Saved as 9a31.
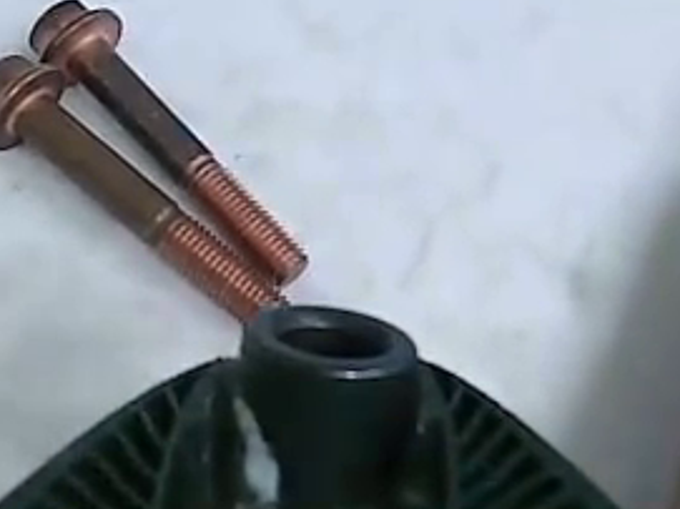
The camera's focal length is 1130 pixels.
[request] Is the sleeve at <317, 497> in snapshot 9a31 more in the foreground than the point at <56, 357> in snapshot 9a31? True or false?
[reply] true
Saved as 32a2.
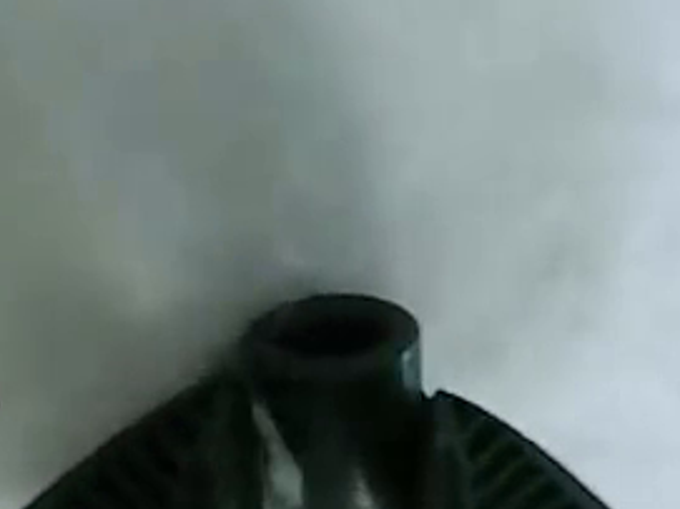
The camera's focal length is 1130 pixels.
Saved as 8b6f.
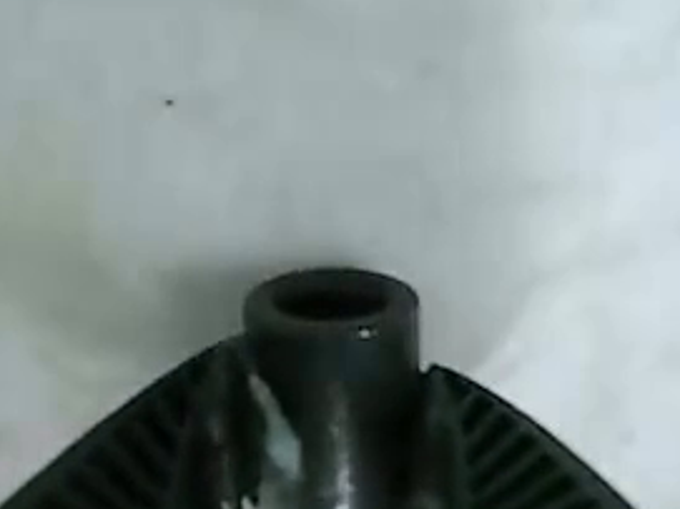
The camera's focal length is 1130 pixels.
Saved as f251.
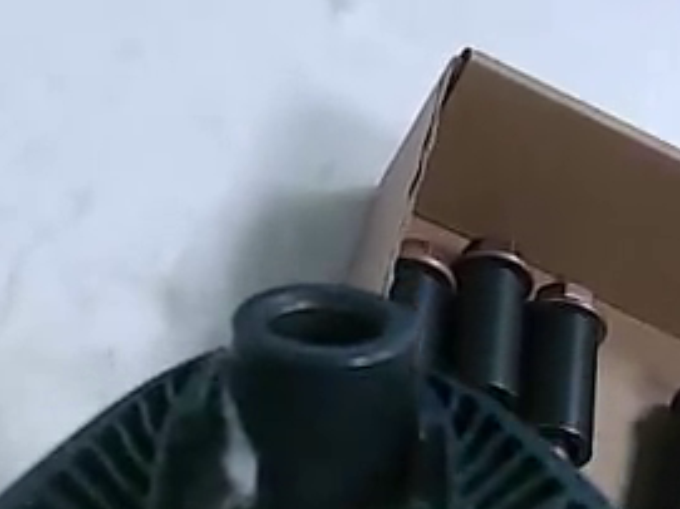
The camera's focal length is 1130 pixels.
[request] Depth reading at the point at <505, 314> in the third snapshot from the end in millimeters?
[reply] 150
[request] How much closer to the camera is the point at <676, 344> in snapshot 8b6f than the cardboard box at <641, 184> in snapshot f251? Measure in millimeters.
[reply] 127
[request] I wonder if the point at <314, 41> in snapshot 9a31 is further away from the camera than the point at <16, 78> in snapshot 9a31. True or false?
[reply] true
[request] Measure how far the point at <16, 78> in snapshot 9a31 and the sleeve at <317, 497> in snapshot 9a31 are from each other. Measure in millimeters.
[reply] 131
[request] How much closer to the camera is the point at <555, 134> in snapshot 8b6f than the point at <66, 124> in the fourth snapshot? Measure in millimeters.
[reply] 135
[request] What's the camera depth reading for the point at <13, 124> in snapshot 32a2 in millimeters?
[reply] 115
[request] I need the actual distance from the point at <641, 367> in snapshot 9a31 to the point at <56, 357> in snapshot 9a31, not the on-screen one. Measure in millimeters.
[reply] 117
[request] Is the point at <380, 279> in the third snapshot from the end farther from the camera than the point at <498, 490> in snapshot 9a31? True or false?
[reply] true
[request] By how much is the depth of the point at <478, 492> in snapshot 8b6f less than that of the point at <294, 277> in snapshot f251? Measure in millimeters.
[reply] 157
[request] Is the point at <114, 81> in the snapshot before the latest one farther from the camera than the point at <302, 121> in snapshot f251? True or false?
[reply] false
